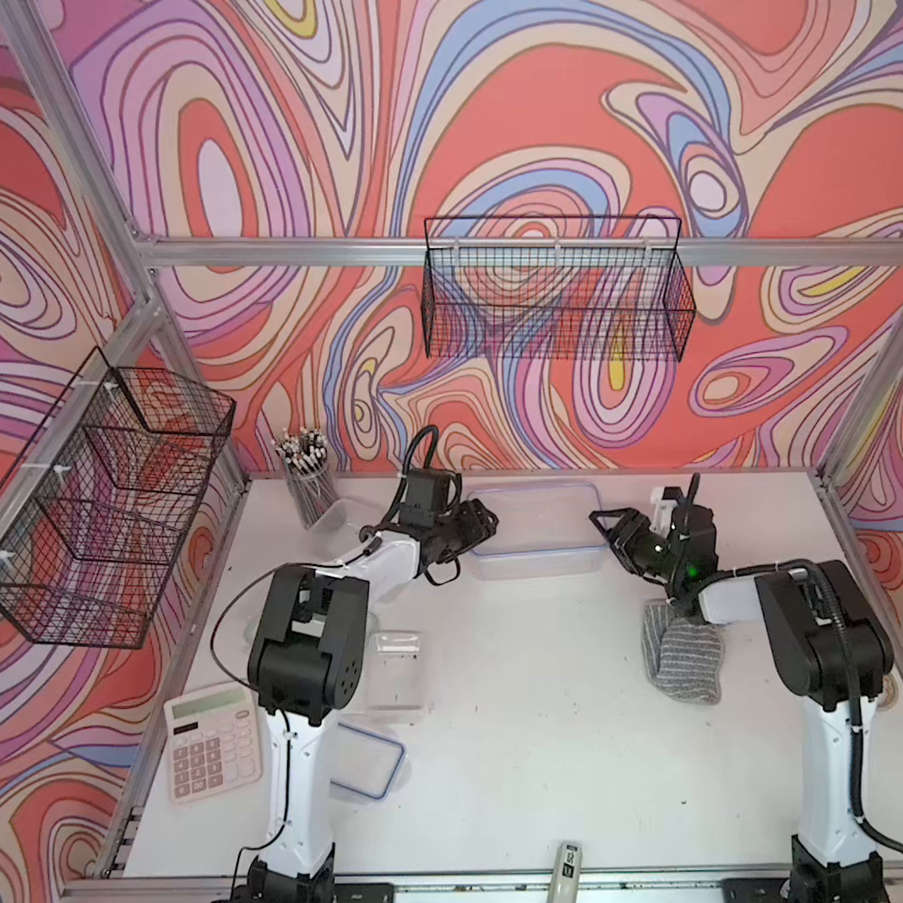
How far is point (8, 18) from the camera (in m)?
0.68
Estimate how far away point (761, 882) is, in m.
0.76
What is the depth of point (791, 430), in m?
1.20
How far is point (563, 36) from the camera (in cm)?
74.6
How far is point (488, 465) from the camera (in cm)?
124.9
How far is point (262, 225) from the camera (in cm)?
89.6
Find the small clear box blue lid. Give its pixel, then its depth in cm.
(393, 685), 94.9 cm
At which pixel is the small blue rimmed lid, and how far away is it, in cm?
(361, 763), 87.2 cm
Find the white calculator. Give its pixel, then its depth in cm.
(210, 740), 86.3 cm
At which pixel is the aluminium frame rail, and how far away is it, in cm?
(149, 251), 89.4 cm
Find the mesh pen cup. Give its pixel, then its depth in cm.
(304, 453), 100.7 cm
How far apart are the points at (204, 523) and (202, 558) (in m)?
0.07
